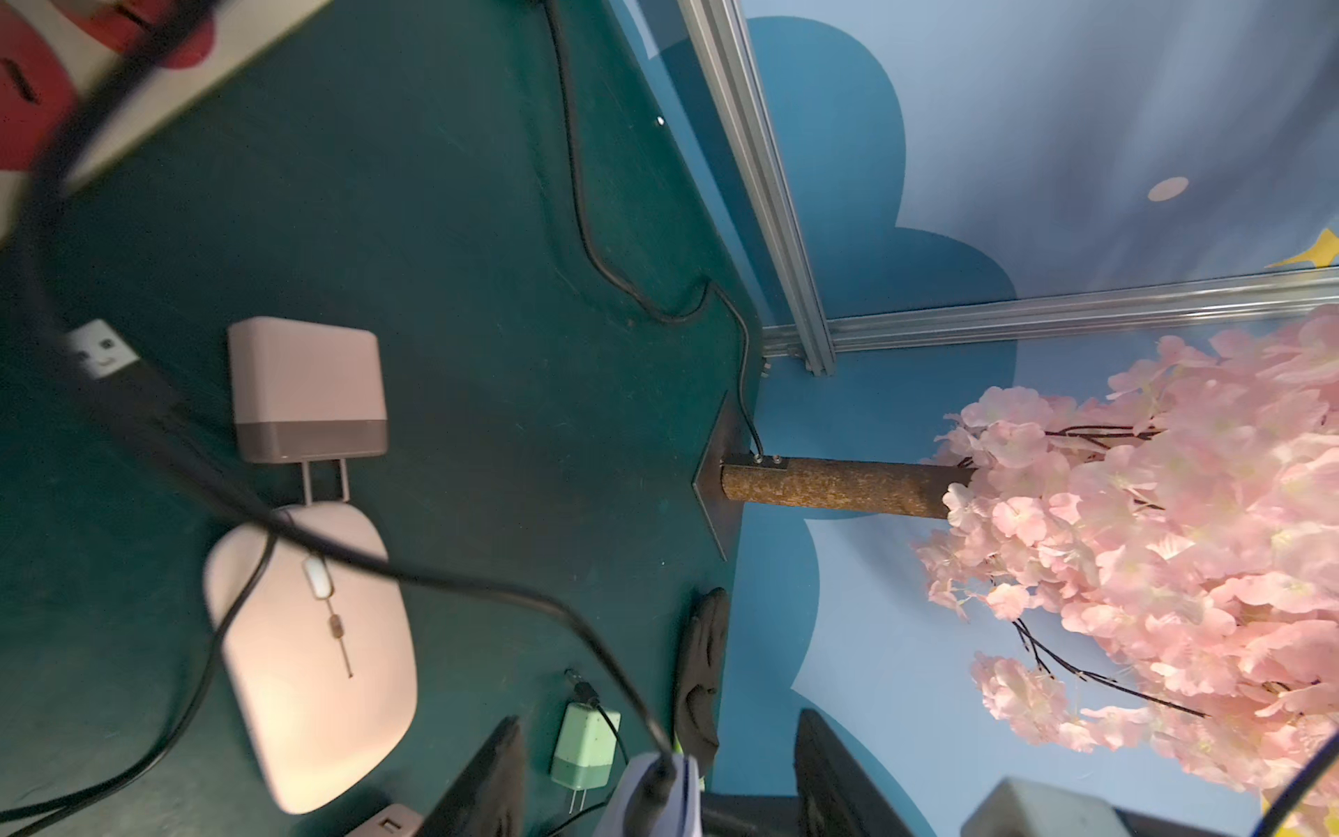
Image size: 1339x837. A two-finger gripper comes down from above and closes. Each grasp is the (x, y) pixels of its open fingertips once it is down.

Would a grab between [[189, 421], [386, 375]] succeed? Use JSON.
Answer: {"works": true}

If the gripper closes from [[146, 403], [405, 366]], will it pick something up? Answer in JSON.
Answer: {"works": true}

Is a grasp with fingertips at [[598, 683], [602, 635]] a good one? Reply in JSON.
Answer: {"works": false, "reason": "slips"}

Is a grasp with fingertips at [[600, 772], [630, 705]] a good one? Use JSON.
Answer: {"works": false, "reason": "misses"}

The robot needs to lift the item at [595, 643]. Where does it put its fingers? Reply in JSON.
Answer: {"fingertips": [[596, 690], [619, 648]]}

